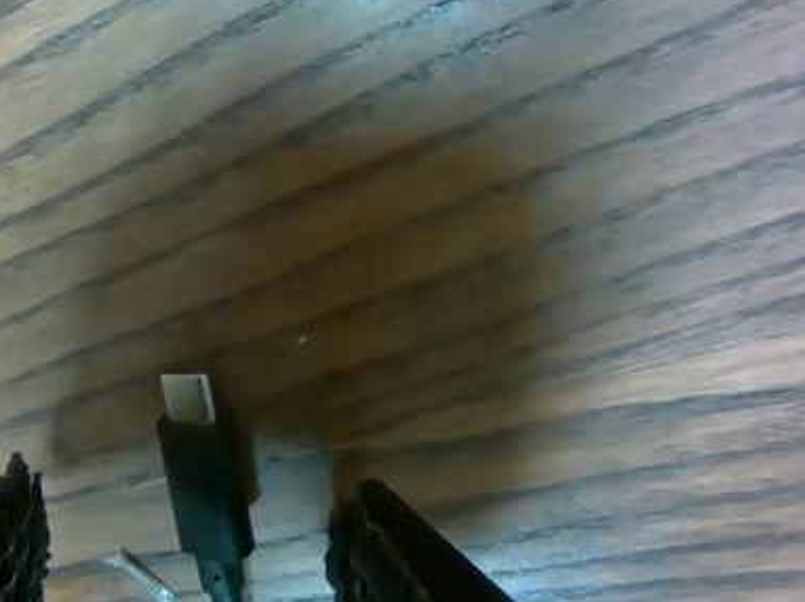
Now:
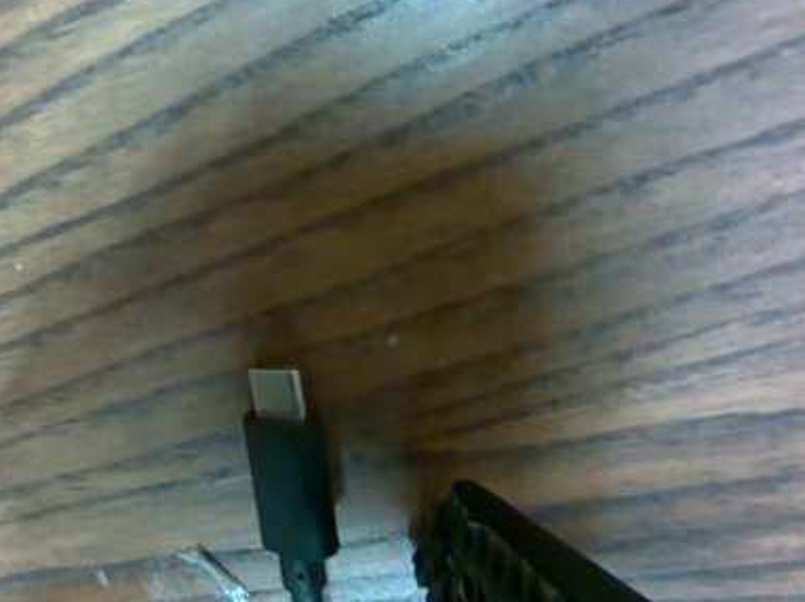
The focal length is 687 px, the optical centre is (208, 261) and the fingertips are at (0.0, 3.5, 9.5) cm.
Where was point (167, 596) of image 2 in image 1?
[95, 600]
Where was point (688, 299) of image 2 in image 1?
[582, 293]
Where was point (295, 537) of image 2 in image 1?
[211, 539]
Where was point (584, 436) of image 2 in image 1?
[490, 431]
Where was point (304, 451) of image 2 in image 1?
[215, 455]
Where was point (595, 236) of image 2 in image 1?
[492, 233]
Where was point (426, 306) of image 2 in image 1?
[332, 306]
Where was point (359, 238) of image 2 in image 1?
[260, 241]
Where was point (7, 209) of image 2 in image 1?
out of view
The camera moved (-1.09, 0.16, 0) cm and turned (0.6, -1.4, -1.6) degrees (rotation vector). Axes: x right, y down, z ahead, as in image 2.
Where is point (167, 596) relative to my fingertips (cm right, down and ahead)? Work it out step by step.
Same point in image 1: (95, 600)
Lens distortion: small
Corrected for the turn = (95, 600) rotated by (-0.6, 1.4, 1.6) degrees = (102, 605)
Shift in x = 102 - 167 = -65 px
Pixels from centre = 102 - 208 = -106 px
Depth = (focal length * move right - pixels from centre * move ahead) / shift = (687 * (-1.09) - (-106) * 0) / (-65) = (-748.83 - 0) / (-65) = -748.83 / (-65) = 11.5 cm
Right of the camera = (x - centre x) * depth / focal length = (167 - 208) * 11.5 / 687 = -0.7 cm
Down from the camera = (y - centre y) * depth / focal length = (596 - 261) * 11.5 / 687 = 5.6 cm
From the fingertips = (right, down, depth) - fingertips = (-0.7, 5.6, 11.5) - (0.0, 3.5, 9.5) = (-0.7, 2.1, 2.0) cm
Would the fingertips close on that exact spot? no
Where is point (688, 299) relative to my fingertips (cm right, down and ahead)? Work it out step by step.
Same point in image 1: (582, 293)
Lens distortion: small
Corrected for the turn = (582, 293) rotated by (-0.6, 1.4, 1.6) degrees = (603, 312)
Shift in x = 603 - 688 = -85 px
Pixels from centre = 603 - 208 = 395 px
Depth = (focal length * move right - pixels from centre * move ahead) / shift = (687 * (-1.09) - 395 * 0) / (-85) = (-748.83 - 0) / (-85) = -748.83 / (-85) = 8.8 cm
Right of the camera = (x - centre x) * depth / focal length = (688 - 208) * 8.8 / 687 = 6.1 cm
Down from the camera = (y - centre y) * depth / focal length = (299 - 261) * 8.8 / 687 = 0.5 cm
From the fingertips = (right, down, depth) - fingertips = (6.1, 0.5, 8.8) - (0.0, 3.5, 9.5) = (6.1, -3.0, -0.7) cm
Would the fingertips close on that exact spot? no
